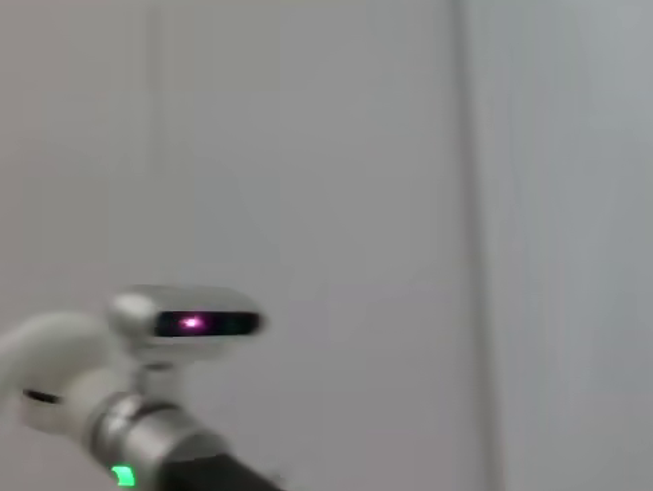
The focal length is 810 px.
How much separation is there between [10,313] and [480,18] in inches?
23.33

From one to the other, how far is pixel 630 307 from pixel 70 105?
1.893 ft

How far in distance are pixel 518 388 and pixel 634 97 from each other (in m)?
0.348

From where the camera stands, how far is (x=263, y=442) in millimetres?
868

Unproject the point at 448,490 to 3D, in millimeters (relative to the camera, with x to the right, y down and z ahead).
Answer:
(139, 279, 923)

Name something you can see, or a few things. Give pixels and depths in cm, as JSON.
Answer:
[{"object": "pale wall", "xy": [581, 188], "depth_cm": 75.2}]

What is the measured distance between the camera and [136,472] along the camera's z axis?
0.562 metres

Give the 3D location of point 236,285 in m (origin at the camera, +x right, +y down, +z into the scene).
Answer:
(-0.095, 0.042, 0.868)

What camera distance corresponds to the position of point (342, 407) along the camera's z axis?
2.936 ft

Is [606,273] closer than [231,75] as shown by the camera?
Yes

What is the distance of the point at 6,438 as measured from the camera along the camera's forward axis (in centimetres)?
79.6

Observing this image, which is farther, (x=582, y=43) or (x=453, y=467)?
(x=453, y=467)

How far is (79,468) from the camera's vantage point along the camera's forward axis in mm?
809

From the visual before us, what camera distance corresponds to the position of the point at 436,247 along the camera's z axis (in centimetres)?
93.6

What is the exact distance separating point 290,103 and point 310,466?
39.6 centimetres

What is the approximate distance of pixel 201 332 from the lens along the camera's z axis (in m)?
0.608

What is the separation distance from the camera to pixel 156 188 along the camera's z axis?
85.6 centimetres
